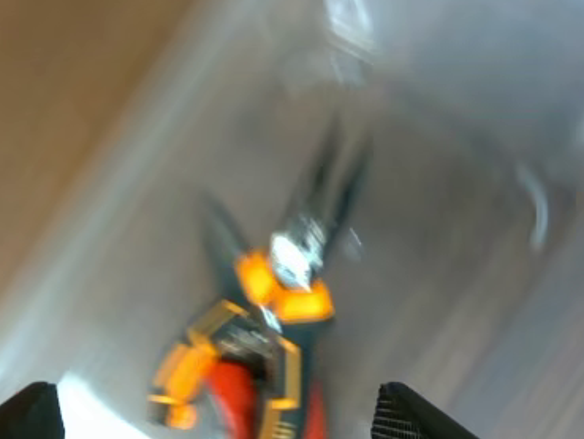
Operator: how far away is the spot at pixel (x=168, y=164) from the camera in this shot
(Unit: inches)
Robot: 10.5 in.
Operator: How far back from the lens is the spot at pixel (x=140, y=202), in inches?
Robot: 10.5 in.
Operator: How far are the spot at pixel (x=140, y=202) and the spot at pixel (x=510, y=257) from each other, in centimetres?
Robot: 18.8 cm.
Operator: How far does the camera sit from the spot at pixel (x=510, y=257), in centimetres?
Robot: 26.7 cm.
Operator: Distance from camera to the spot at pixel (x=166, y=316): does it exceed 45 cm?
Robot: No.
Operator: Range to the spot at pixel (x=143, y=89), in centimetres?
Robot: 26.8 cm.
